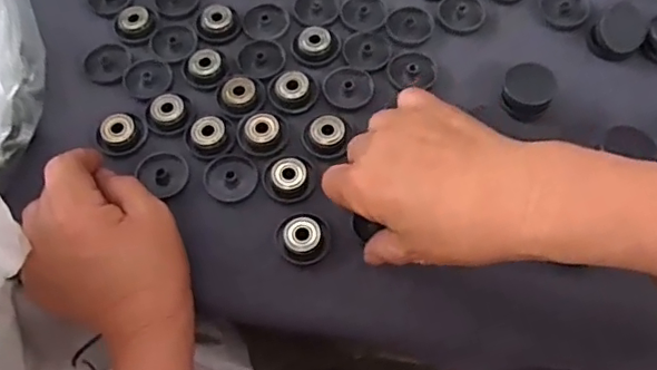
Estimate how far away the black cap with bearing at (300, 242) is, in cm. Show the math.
Edge pixels: (277, 239), (329, 239)
Real span ≈ 3.1 cm
Apparent span = 329 - 277 = 52 px
Focal length ≈ 620 px
Distance = focal length * real span / apparent span = 620 * 3.1 / 52 = 37.0 cm
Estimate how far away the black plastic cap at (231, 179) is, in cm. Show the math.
Edge pixels: (203, 179), (259, 179)
Real span ≈ 3.6 cm
Apparent span = 259 - 203 = 56 px
Distance = focal length * real span / apparent span = 620 * 3.6 / 56 = 39.9 cm
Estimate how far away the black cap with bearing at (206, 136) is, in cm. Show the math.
Edge pixels: (186, 136), (230, 136)
Real span ≈ 2.9 cm
Apparent span = 230 - 186 = 44 px
Distance = focal length * real span / apparent span = 620 * 2.9 / 44 = 40.9 cm
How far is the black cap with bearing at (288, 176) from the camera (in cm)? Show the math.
Edge pixels: (264, 180), (313, 180)
Real span ≈ 3.1 cm
Apparent span = 313 - 264 = 49 px
Distance = focal length * real span / apparent span = 620 * 3.1 / 49 = 39.2 cm
